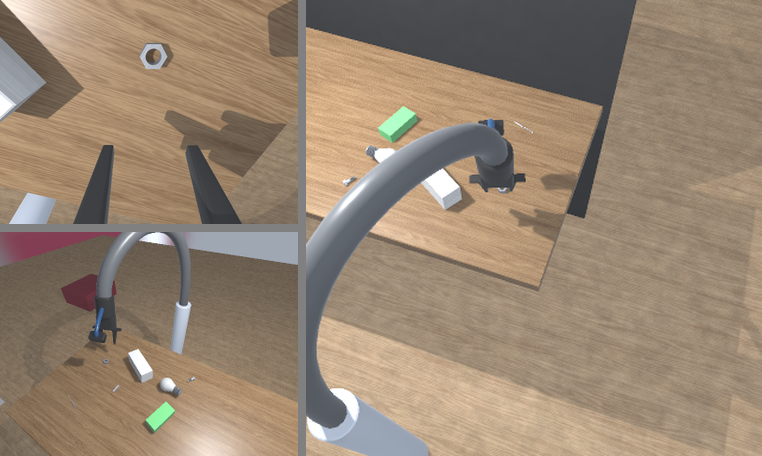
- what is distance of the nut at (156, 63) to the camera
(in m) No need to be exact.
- around 0.16 m
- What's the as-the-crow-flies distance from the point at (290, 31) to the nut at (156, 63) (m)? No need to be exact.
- around 0.11 m
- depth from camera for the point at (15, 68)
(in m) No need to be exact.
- around 0.14 m
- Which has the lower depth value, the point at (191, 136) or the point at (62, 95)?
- the point at (62, 95)
